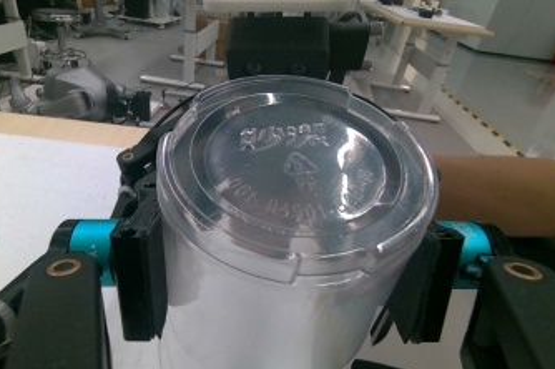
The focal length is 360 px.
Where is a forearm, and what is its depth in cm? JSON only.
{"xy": [524, 195], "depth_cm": 30.8}
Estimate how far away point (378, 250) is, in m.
0.062
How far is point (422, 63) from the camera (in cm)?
287.4
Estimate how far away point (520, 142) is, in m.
2.384
